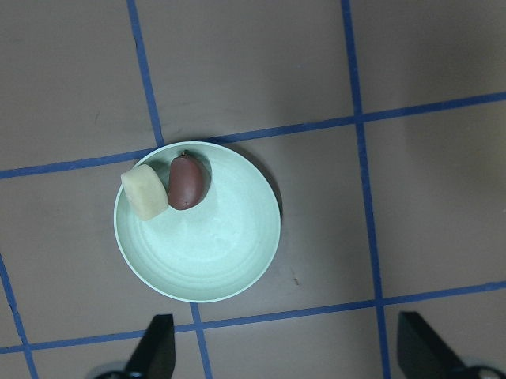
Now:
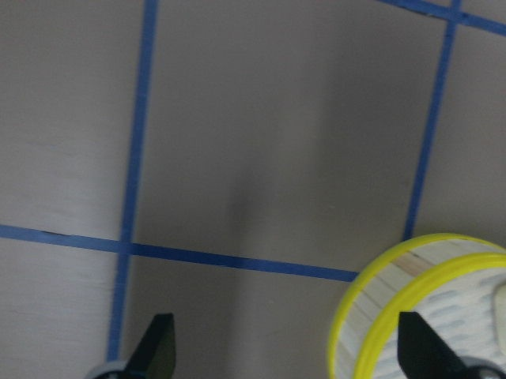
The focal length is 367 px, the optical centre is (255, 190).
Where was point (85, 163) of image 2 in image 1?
[322, 70]
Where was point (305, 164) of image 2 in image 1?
[470, 19]
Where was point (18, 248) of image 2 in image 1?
[295, 139]
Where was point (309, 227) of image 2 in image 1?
[485, 64]
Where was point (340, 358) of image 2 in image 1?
out of view
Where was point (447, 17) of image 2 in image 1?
out of view
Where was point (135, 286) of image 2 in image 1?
[373, 143]
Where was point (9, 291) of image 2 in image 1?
[297, 169]
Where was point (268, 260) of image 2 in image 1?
[461, 98]
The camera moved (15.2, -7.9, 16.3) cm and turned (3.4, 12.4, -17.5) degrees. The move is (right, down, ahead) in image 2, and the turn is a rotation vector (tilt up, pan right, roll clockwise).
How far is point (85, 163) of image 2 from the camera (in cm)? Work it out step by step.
Same point in image 1: (322, 70)
Lens distortion: small
Corrected for the turn = (322, 70) rotated by (-3.4, -12.4, 17.5) degrees = (271, 109)
Shift in x = 271 - 85 = 186 px
Pixels from centre = 271 - 255 = 16 px
Depth = (focal length · move right - pixels from centre · move ahead) / shift = (367 · 15.2 - 16 · 16.3) / 186 = (5578.4 - 260.8) / 186 = 5317.6 / 186 = 28.6 cm
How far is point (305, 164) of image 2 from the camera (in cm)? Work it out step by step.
Same point in image 1: (470, 19)
Lens distortion: small
Corrected for the turn = (470, 19) rotated by (-3.4, -12.4, 17.5) degrees = (404, 112)
Shift in x = 404 - 305 = 99 px
Pixels from centre = 404 - 255 = 149 px
Depth = (focal length · move right - pixels from centre · move ahead) / shift = (367 · 15.2 - 149 · 16.3) / 99 = (5578.4 - 2428.7) / 99 = 3149.7 / 99 = 31.8 cm
